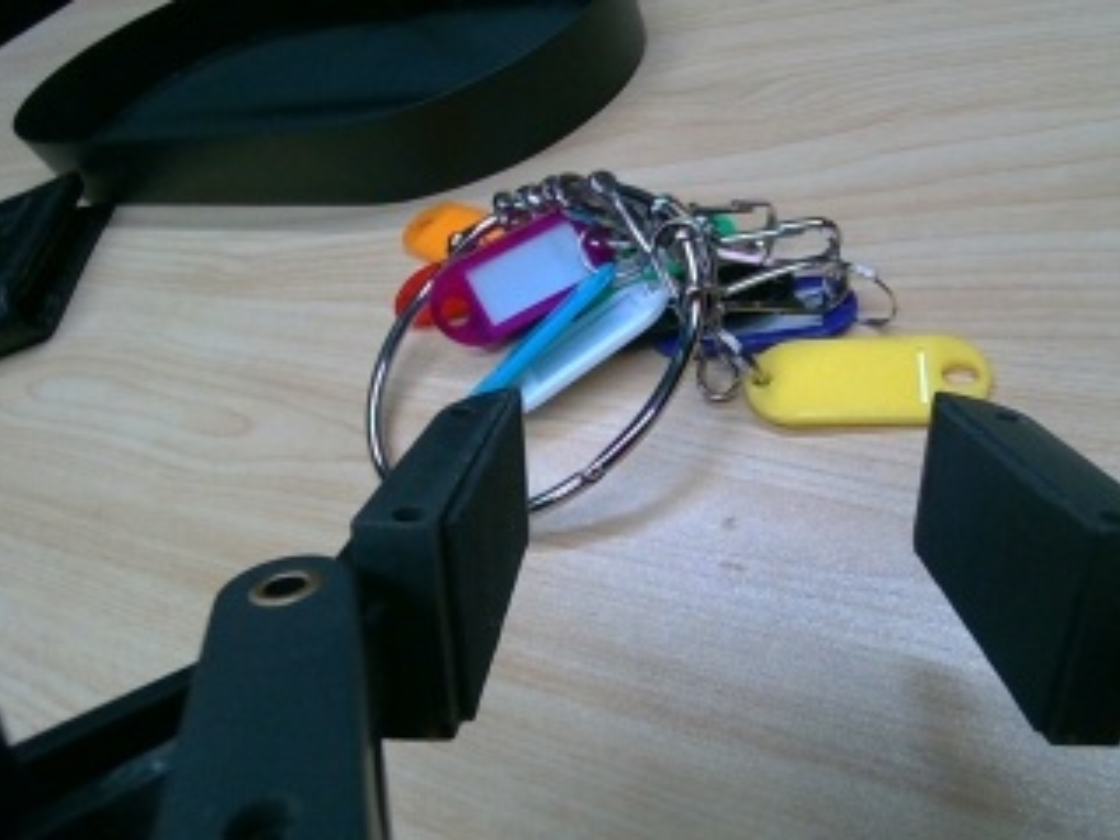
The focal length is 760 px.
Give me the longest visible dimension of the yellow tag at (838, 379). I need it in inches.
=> 1.8
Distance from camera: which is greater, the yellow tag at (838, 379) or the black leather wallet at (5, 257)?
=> black leather wallet
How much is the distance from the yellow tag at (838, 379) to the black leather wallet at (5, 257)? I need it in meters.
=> 0.292
